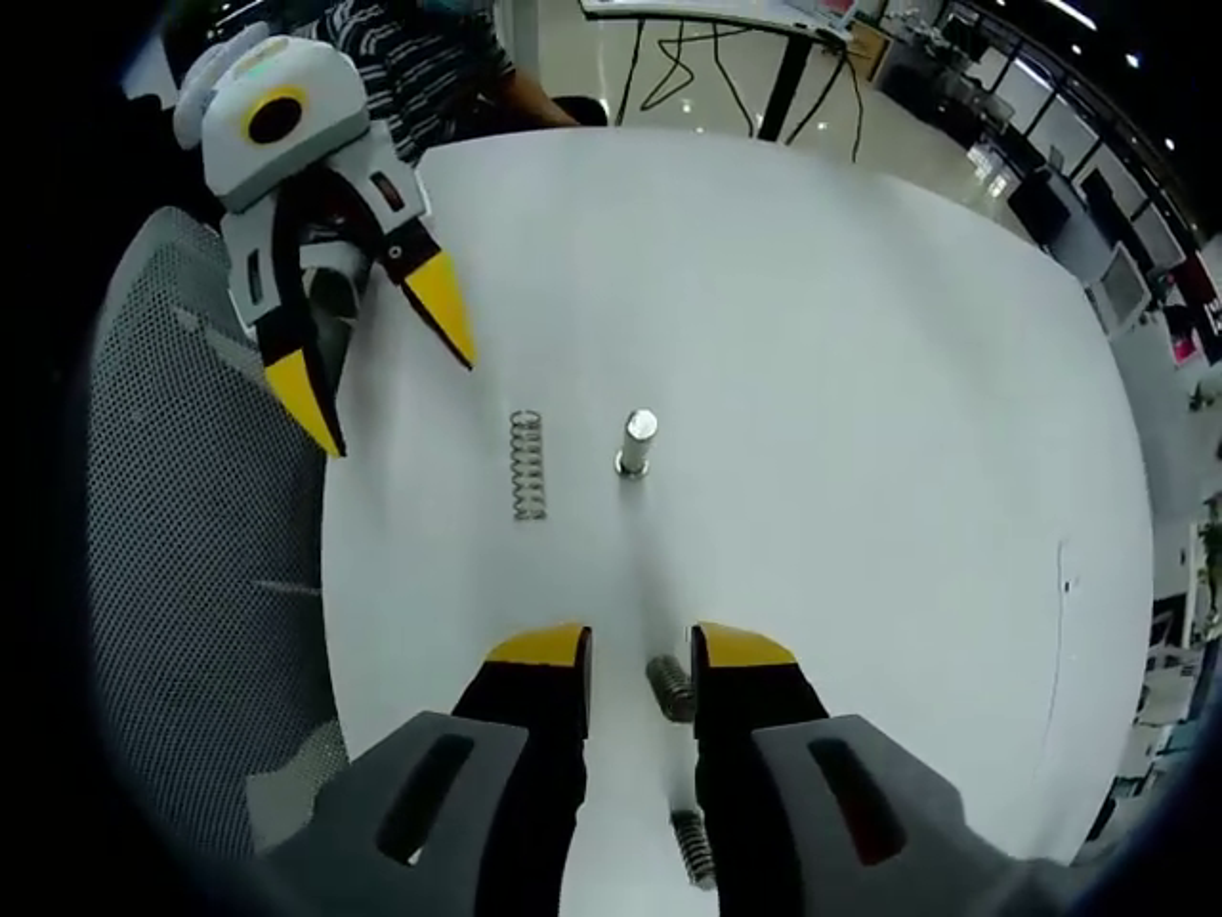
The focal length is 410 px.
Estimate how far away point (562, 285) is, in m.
0.233
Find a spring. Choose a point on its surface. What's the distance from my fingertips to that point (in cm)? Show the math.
Where the fingertips would meet: at (638, 640), depth ≈ 12.5 cm
Spring: at (524, 421), depth ≈ 20.5 cm
Forward = object depth - fingertip depth = 20.5 - 12.5 = 8.0 cm
Right of the fingertips ≈ -5.7 cm
Down from the fingertips ≈ -7.9 cm
Total distance = √(forward² + right² + down²) = √(8.0² + (-5.7)² + (-7.9)²) = 12.6 cm
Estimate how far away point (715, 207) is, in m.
0.266
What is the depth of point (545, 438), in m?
0.203
